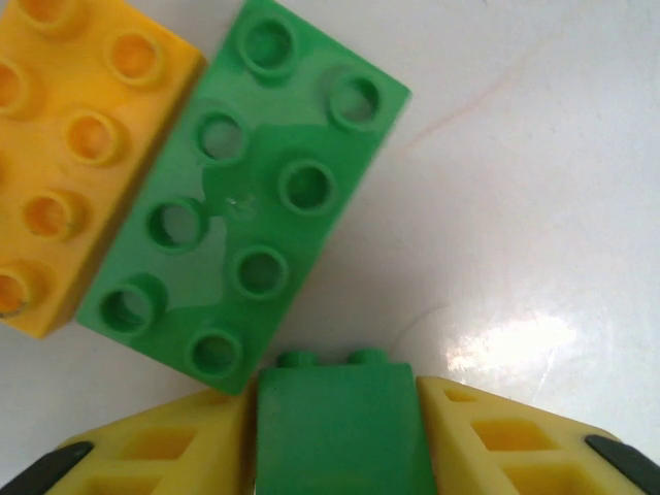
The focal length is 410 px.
(1) I need the actual distance from the surface at (x=301, y=406) to the surface at (x=157, y=474), not the on-screen one.
1) 0.8 cm
2) 0.4 cm
3) 2.9 cm
4) 1.5 cm
Solution: 3) 2.9 cm
(2) Give me the range from the camera to the larger green brick at (x=248, y=196).
1) 14.0 cm
2) 3.4 cm
3) 1.7 cm
4) 6.9 cm
Solution: 4) 6.9 cm
(3) Distance from the yellow-orange brick at (x=72, y=155) to the surface at (x=134, y=339)?
1) 3.4 cm
2) 6.7 cm
Solution: 1) 3.4 cm
(4) How far off is the small green brick at (x=340, y=433) from whoever took this picture?
1) 7.7 cm
2) 12.7 cm
Solution: 1) 7.7 cm
(5) how far away is the yellow-orange brick at (x=72, y=155) from the camera in this shot
1) 4.2 cm
2) 7.1 cm
3) 1.5 cm
4) 2.6 cm
Solution: 2) 7.1 cm
(6) Judge whether the surface at (x=637, y=221) lies more than 5 cm away from the camera.
1) Yes
2) No
Solution: 1) Yes
